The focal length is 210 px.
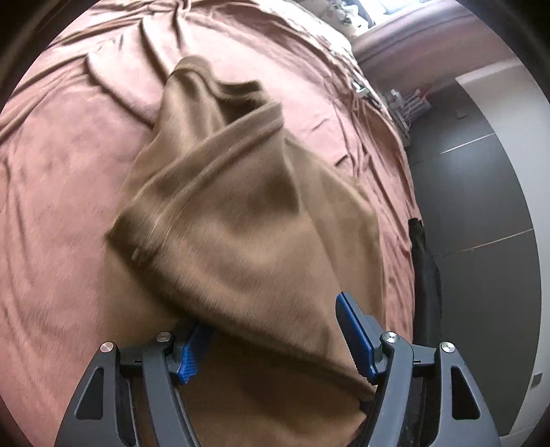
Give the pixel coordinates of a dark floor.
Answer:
(481,192)

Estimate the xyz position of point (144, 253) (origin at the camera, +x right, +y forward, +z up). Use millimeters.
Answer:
(-50, 69, -6)

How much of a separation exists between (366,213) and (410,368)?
213 mm

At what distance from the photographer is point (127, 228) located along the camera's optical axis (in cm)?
6.9

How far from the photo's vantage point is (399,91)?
3.537 ft

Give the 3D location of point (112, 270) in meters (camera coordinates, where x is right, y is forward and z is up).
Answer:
(-0.084, 0.084, -0.016)

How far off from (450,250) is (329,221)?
4.303 ft

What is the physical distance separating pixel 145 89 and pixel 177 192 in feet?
0.452

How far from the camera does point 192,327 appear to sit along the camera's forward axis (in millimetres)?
78

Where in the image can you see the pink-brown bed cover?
(62, 178)

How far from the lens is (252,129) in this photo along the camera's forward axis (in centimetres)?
10.0

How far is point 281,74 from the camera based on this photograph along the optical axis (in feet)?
0.867

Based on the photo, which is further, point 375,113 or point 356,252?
point 375,113

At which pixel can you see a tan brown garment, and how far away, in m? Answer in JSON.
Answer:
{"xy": [247, 233], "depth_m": 0.099}

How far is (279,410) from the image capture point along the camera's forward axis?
120mm

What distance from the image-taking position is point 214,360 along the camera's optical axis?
10.9 centimetres

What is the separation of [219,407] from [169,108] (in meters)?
0.192

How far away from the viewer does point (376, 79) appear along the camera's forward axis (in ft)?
3.400

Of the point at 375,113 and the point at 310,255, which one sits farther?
the point at 375,113
